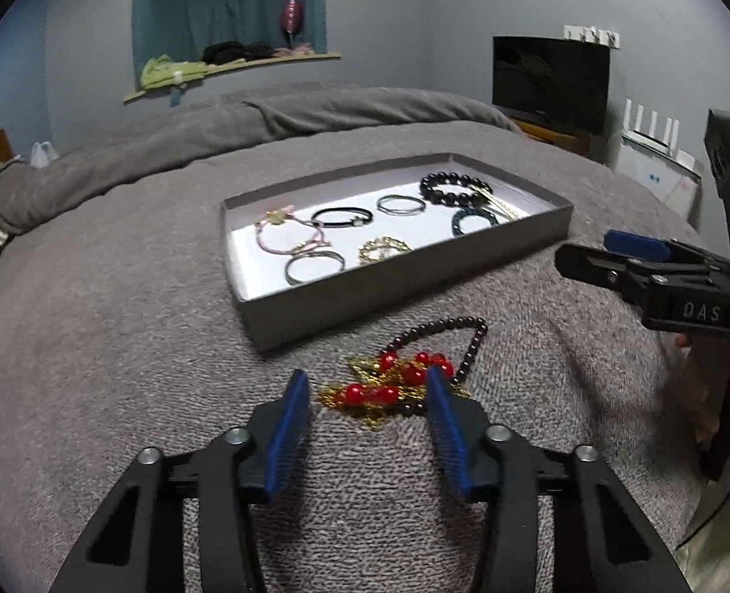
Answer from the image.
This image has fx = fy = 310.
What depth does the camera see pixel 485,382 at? 5.5 in
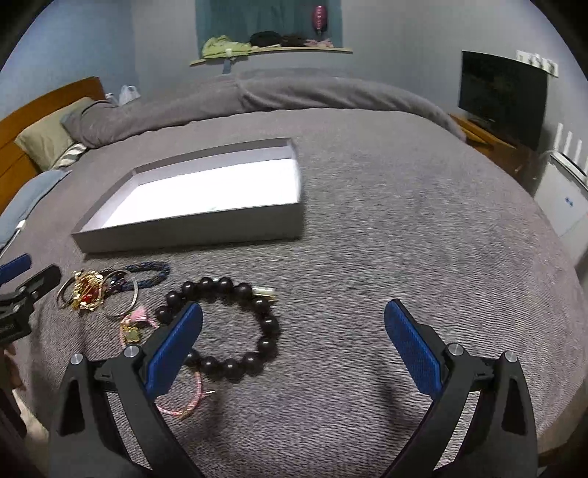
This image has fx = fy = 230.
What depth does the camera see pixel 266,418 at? 4.3 in
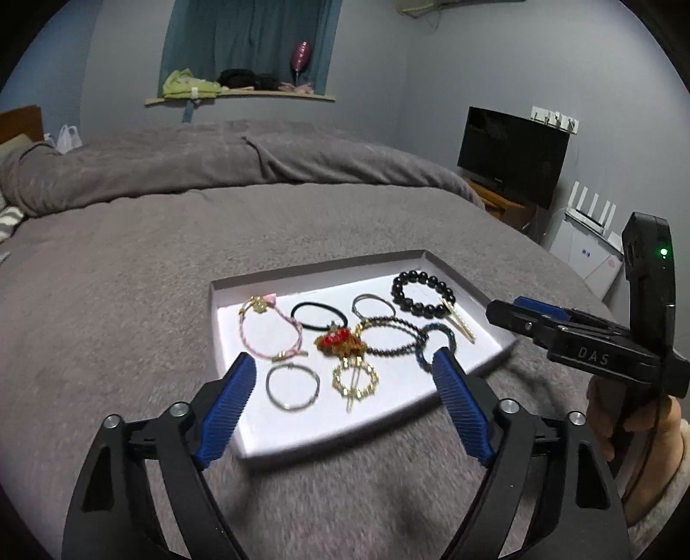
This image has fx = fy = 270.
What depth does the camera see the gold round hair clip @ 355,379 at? 8.8 in
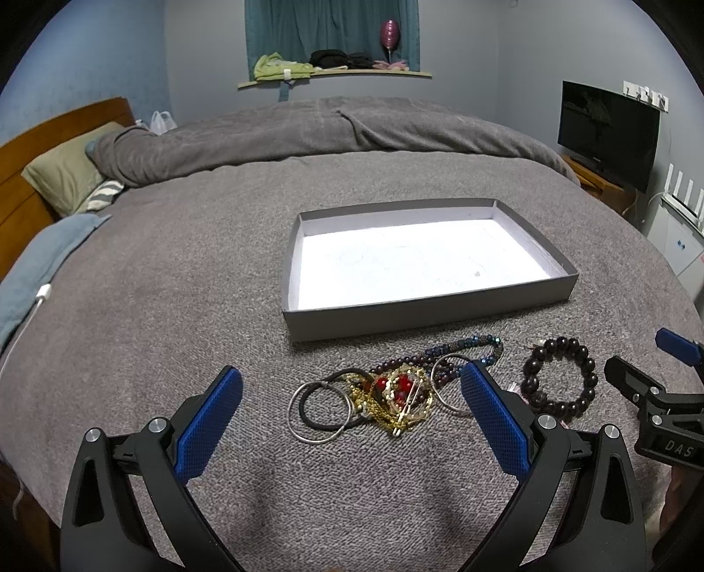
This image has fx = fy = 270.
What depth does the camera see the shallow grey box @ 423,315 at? 8.3 in
